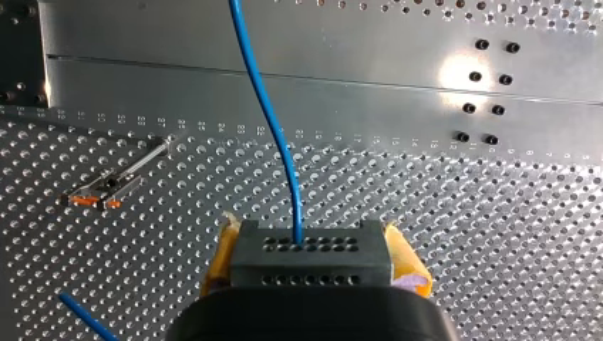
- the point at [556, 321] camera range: 0.512m
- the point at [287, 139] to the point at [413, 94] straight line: 0.133m
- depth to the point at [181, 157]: 0.444m
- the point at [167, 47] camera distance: 0.411m
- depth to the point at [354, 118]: 0.433m
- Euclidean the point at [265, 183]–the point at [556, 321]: 0.384m
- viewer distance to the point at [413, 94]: 0.426m
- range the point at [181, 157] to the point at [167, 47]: 0.108m
